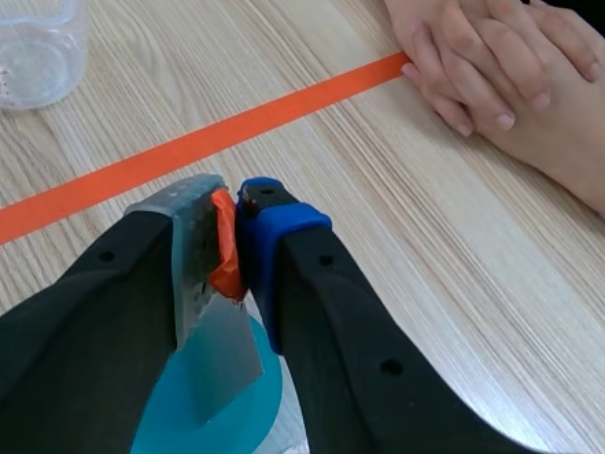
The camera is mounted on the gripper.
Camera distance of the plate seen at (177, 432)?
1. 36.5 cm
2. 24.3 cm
2
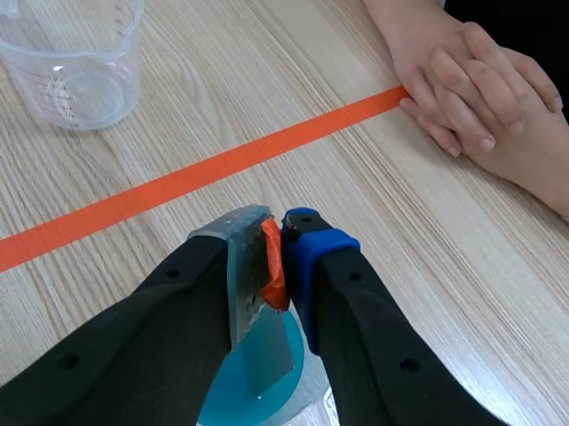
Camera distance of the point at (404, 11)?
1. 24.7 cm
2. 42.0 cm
2
